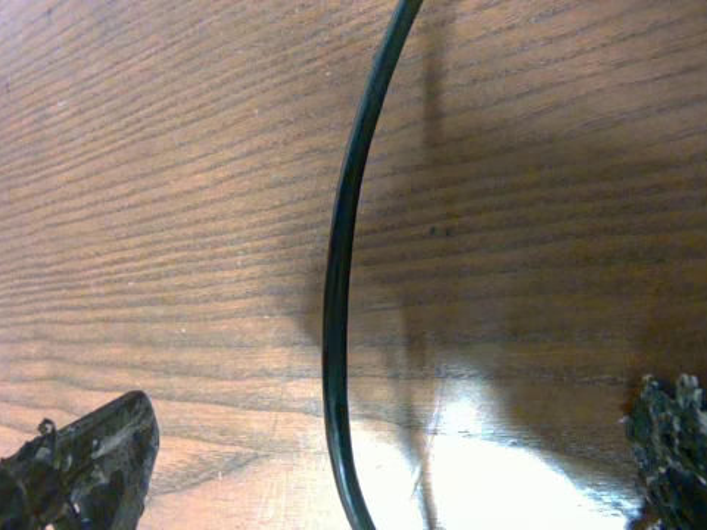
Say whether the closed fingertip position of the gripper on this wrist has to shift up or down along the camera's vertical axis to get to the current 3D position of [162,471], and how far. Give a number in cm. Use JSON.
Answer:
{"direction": "down", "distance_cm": 3.5}

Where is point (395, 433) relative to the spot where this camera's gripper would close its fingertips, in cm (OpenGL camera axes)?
(0.5, -0.8, -2.5)

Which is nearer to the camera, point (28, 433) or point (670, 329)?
point (670, 329)

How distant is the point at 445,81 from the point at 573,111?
3.0 cm

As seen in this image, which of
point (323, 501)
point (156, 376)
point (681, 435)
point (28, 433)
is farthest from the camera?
point (28, 433)

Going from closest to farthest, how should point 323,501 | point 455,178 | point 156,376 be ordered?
point 455,178 → point 323,501 → point 156,376

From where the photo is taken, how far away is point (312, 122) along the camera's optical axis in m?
0.129

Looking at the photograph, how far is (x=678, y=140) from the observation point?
0.088 meters

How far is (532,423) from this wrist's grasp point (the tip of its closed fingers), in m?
0.035

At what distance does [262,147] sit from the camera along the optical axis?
138 millimetres

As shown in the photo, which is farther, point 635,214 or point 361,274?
point 361,274

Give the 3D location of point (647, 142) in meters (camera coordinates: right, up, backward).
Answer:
(0.058, 0.024, -0.091)

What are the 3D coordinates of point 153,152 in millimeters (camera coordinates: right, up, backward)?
(-65, 37, -160)

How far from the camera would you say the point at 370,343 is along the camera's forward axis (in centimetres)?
12.3

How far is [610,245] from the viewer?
9.5cm

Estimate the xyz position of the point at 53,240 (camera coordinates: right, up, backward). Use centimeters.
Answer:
(-11.4, 0.9, -18.9)

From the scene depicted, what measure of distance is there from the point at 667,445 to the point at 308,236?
0.305 ft

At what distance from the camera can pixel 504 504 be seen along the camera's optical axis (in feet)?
0.351

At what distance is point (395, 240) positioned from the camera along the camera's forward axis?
0.118 m

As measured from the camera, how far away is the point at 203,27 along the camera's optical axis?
0.483ft

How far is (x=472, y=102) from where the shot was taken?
108 millimetres

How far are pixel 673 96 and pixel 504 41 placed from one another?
0.037m

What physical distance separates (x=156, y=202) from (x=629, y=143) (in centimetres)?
13.7

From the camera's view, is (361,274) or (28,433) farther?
(28,433)

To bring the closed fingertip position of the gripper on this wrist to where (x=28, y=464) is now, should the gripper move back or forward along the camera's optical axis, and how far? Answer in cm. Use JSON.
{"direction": "back", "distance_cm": 2.2}

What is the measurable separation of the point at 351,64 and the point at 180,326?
96 mm

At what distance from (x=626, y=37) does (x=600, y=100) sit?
13 millimetres
